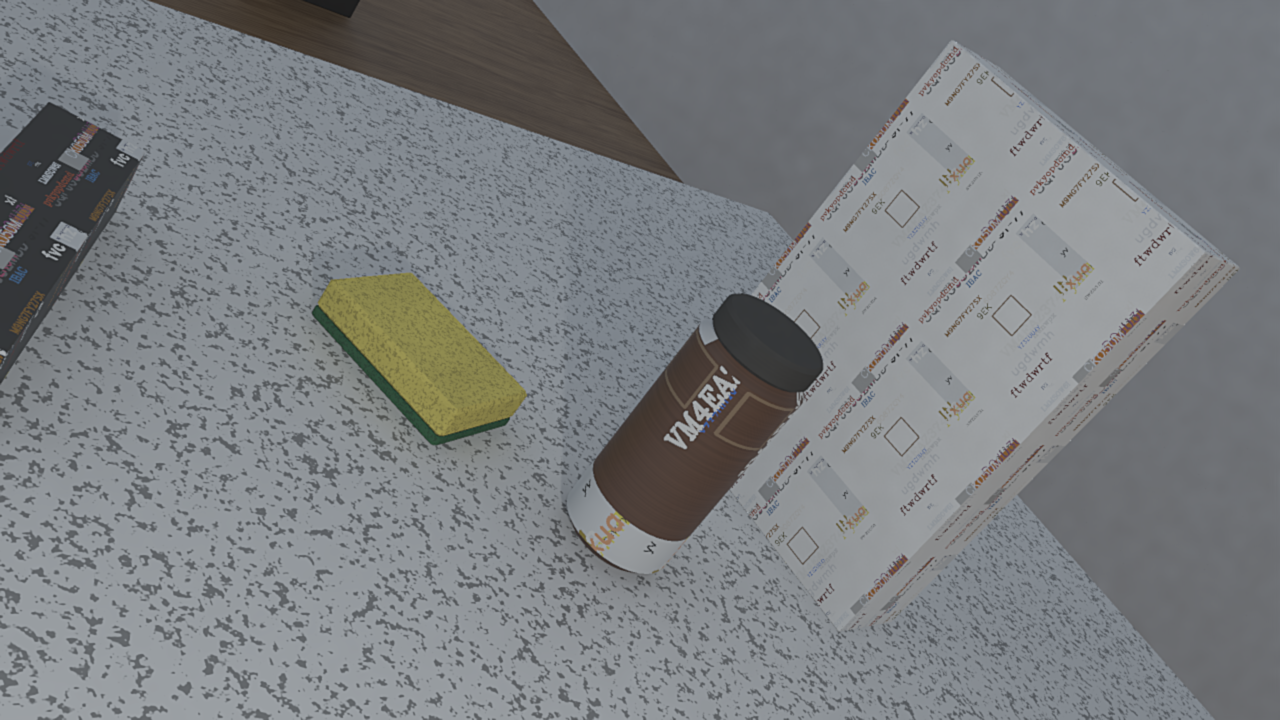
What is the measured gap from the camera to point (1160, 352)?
2.833 m

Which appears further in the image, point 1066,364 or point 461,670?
point 1066,364

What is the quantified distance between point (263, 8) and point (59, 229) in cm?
274.2

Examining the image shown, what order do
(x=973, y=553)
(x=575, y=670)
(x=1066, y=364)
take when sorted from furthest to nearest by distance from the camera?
(x=973, y=553), (x=1066, y=364), (x=575, y=670)

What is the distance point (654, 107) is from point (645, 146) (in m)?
0.162

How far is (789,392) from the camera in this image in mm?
571

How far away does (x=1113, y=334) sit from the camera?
23.92 inches

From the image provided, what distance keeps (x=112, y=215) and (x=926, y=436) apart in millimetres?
427

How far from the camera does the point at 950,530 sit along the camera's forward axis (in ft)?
2.213

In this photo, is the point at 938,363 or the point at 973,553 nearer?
the point at 938,363

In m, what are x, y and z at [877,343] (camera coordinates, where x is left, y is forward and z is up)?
(-0.132, 0.692, 0.009)

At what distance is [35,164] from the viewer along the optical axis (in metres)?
0.523

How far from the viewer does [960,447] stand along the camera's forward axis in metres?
0.655

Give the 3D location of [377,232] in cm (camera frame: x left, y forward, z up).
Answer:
(15.7, 74.1, 7.6)

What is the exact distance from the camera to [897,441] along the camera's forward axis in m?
0.679

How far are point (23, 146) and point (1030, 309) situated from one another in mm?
479

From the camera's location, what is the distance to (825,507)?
2.316 ft
